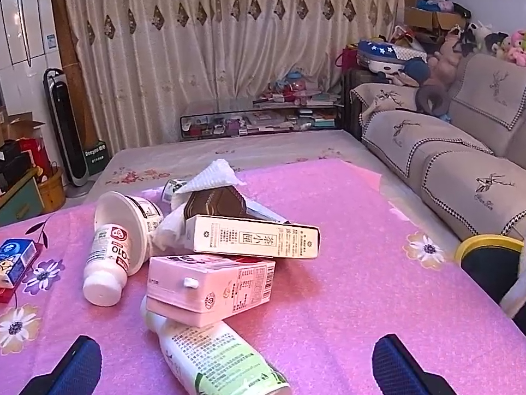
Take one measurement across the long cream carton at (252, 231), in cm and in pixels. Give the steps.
Physical size ≈ 3.1 cm
Edge pixels: (251, 255), (253, 219)
Size in the image = √((253 - 251)² + (255 - 219)²) = 36 px
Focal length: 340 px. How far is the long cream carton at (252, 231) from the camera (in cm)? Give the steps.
Distance from the camera = focal length · physical size / size in the image = 340 · 3.1 / 36 = 29.3 cm
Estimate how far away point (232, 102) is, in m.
2.64
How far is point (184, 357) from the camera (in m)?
0.21
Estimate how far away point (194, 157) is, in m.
2.12
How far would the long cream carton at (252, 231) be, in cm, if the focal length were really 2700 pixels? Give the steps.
Distance from the camera = focal length · physical size / size in the image = 2700 · 3.1 / 36 = 232.5 cm
